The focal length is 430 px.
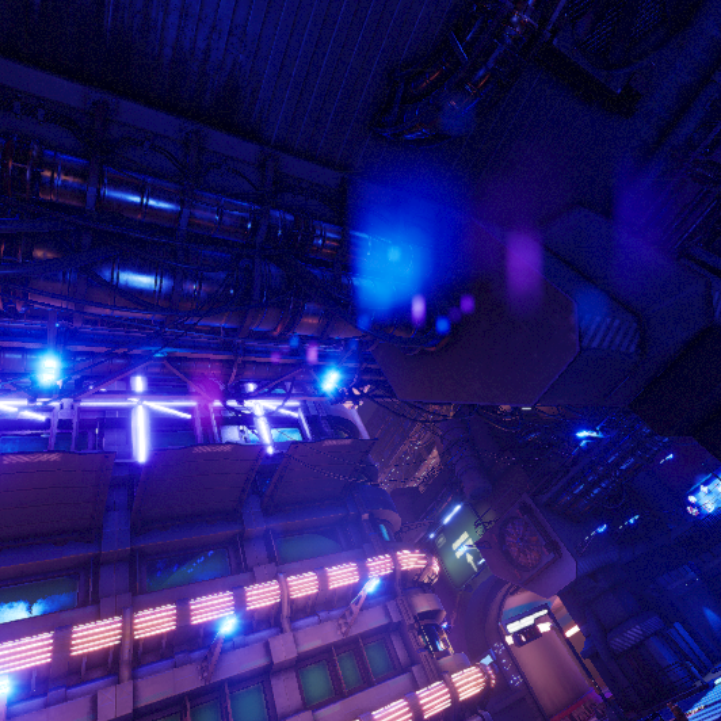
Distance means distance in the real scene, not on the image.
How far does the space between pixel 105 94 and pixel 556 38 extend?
28.8 ft

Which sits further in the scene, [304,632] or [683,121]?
[304,632]

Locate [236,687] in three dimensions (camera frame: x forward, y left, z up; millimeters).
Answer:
(14579, 3987, -10440)

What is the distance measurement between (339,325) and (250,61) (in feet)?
18.7

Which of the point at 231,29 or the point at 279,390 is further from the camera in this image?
the point at 279,390

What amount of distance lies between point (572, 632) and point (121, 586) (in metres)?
89.6

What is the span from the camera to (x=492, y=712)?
41226 mm

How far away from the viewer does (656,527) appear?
3919 centimetres

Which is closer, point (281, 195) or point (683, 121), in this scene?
point (281, 195)

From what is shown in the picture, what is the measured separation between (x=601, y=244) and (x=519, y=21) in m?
7.76

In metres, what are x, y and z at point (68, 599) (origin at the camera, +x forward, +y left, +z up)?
(14.51, 9.48, -7.70)

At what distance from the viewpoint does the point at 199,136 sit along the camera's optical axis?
26.3 ft

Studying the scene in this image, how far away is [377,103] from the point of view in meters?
9.28

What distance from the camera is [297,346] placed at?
54.0 ft

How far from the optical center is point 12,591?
46.1 feet

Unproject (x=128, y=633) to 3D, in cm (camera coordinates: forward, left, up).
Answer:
(1348, 697, -812)

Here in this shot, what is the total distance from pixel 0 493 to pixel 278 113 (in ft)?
43.7

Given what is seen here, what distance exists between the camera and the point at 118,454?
17943mm

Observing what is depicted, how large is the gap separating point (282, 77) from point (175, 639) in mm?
16282

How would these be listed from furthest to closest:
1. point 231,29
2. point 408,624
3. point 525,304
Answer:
point 408,624
point 525,304
point 231,29

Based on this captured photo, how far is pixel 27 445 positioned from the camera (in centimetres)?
1753

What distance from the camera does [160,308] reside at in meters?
6.84

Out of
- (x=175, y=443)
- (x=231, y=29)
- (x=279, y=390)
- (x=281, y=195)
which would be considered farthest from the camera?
(x=279, y=390)
